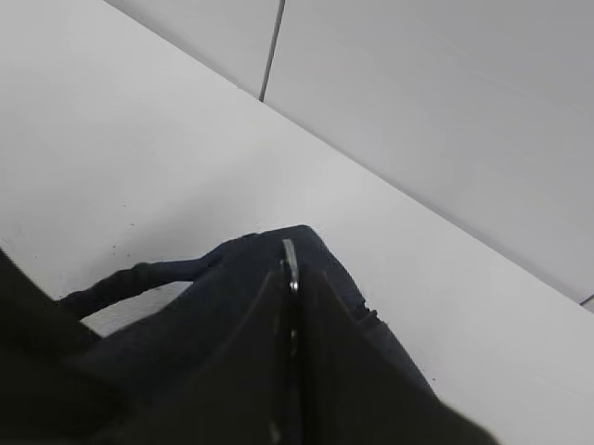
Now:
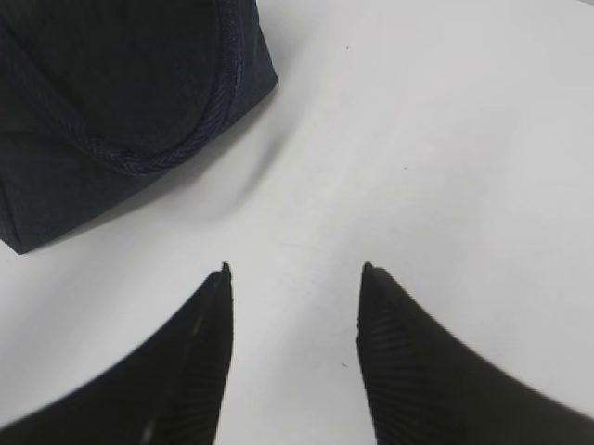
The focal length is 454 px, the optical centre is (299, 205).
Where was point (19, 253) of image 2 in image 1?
out of view
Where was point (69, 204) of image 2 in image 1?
out of view
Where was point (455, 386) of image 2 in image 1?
on the gripper
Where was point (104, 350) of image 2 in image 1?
out of view
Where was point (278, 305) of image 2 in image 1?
out of view
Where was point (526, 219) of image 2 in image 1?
out of view
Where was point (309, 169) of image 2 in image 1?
out of view
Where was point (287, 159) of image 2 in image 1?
out of view
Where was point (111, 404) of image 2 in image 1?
on the gripper
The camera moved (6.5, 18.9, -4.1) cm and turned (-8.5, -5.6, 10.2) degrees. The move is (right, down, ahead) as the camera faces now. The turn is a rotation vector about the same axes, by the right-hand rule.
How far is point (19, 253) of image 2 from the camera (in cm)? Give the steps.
Match in image 1: out of view, so can't triangulate
Estimated depth ≈ 29.9 cm
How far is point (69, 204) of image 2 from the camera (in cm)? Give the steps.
Match in image 1: out of view, so can't triangulate
Estimated depth ≈ 28.2 cm
